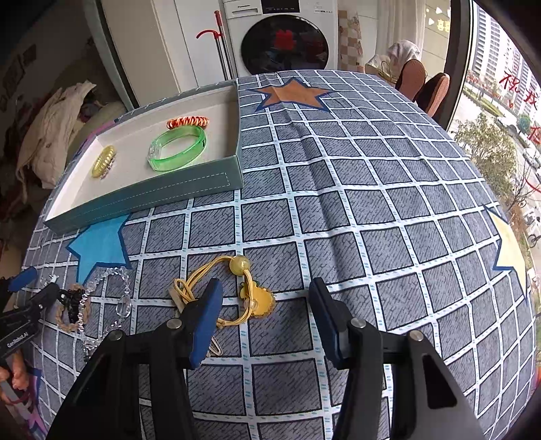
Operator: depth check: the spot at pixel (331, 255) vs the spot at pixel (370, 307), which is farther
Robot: Farther: the spot at pixel (331, 255)
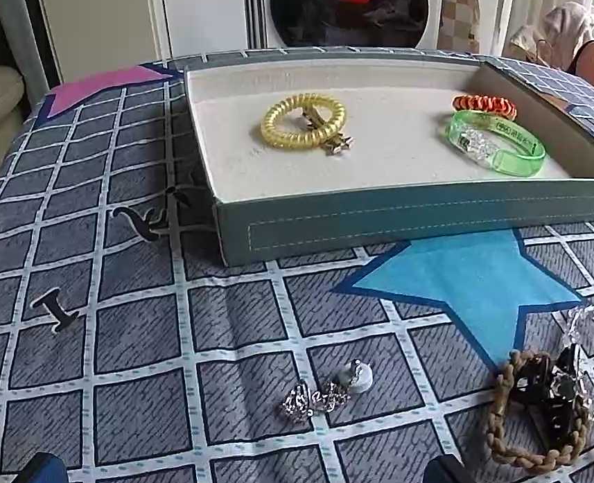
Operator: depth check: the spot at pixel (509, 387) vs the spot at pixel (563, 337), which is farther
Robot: Farther: the spot at pixel (563, 337)
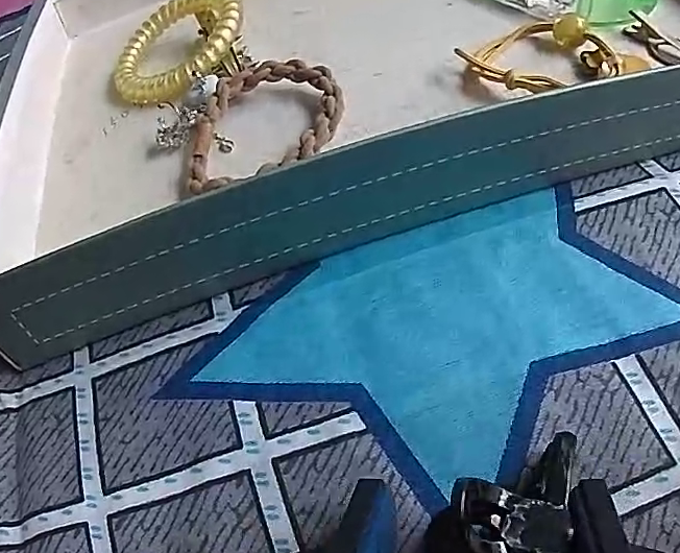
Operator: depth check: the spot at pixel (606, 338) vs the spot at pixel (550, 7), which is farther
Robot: Farther: the spot at pixel (550, 7)
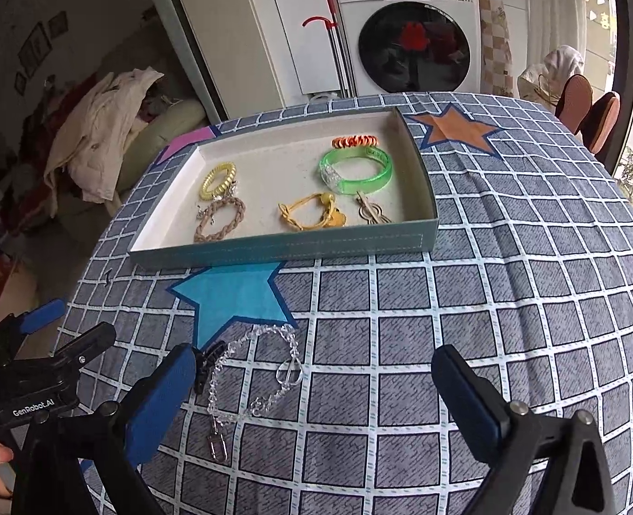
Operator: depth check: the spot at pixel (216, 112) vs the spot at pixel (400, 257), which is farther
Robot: Farther: the spot at pixel (216, 112)
